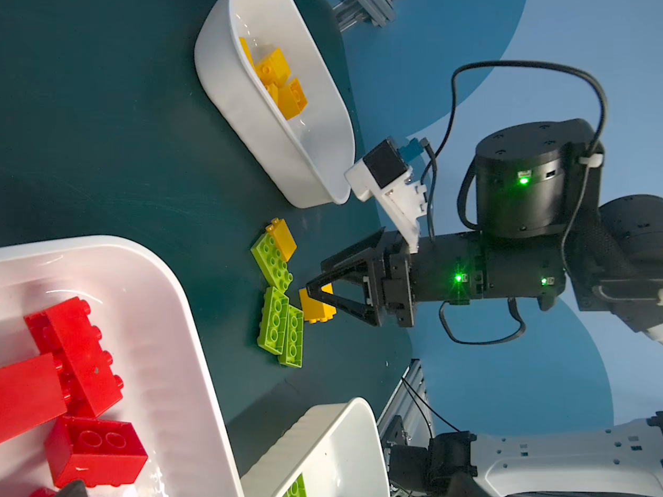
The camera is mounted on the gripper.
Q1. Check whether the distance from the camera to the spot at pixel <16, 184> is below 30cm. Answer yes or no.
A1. Yes

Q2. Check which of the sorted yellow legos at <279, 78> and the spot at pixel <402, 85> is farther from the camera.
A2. The spot at pixel <402, 85>, I'd say.

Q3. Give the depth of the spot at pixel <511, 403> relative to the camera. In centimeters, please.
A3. About 80.7cm.

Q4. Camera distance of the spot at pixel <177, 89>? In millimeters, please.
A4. About 321mm from the camera.

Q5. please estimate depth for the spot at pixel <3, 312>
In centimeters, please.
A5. Around 16.6cm.

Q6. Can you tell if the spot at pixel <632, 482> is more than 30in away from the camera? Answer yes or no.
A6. No

